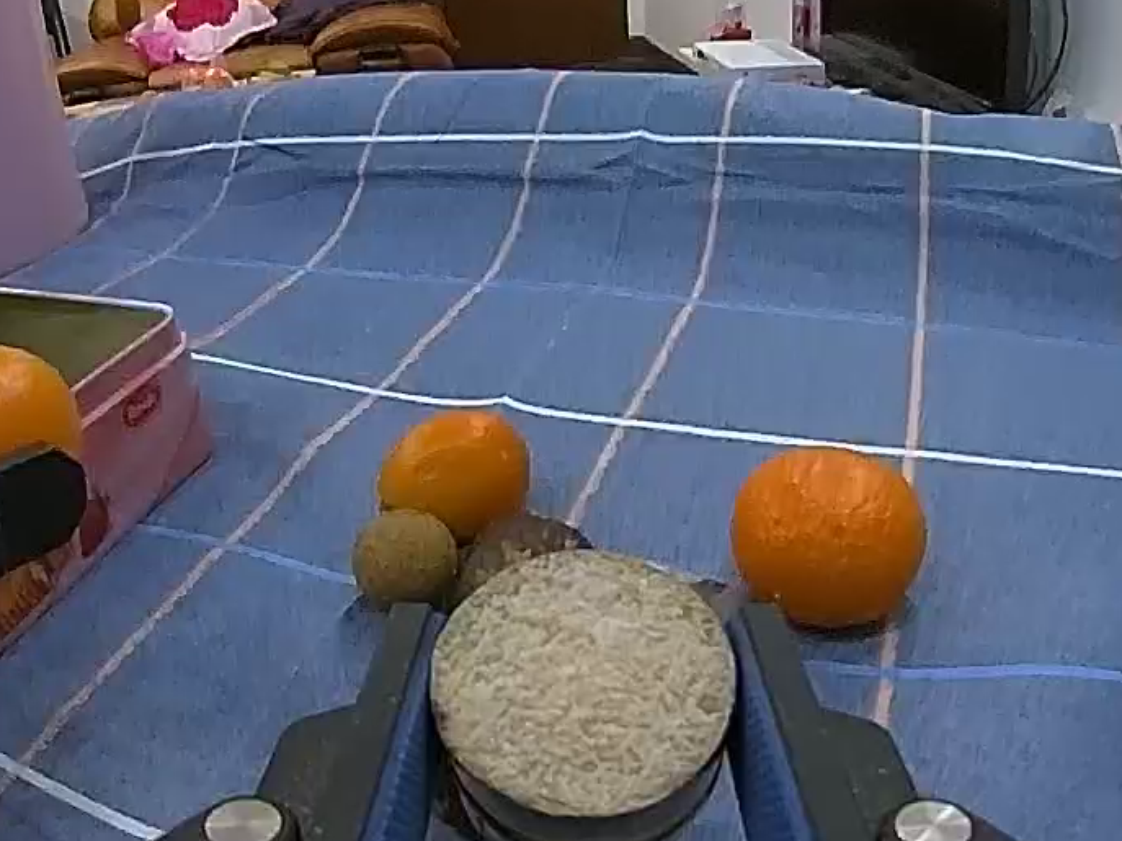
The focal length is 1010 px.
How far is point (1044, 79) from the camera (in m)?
1.547
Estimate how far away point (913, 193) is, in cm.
39.5
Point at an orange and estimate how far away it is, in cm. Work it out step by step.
Location: (823, 528)
Opposite edges: (732, 538), (925, 538)
Apparent span = 925 - 732 = 193 px
Actual span ~ 4.5 cm
Distance from the camera = focal length * actual span / apparent span = 1010 * 4.5 / 193 = 23.5 cm
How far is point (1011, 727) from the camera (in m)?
0.191
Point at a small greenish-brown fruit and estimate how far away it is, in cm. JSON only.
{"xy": [405, 557], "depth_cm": 23.6}
